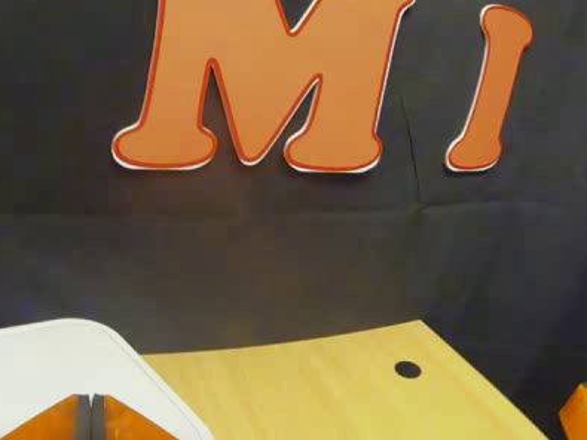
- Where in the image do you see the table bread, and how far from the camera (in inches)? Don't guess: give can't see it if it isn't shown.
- can't see it
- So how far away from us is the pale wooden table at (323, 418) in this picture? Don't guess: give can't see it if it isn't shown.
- I'd estimate 28.9 in.
